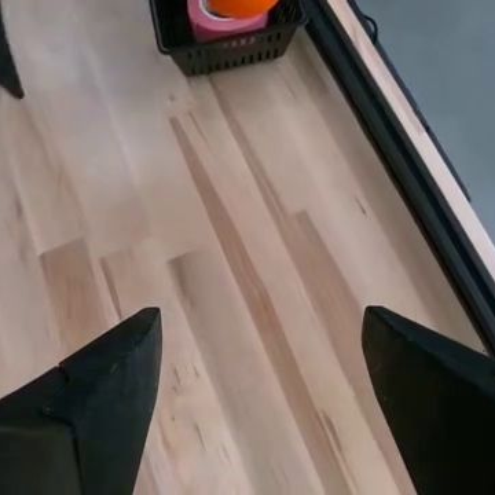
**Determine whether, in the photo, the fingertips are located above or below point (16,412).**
Above

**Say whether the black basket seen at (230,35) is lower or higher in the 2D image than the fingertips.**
Higher

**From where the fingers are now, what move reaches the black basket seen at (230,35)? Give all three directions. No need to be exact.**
Left 0.01 m; up 0.09 m; forward 0.27 m

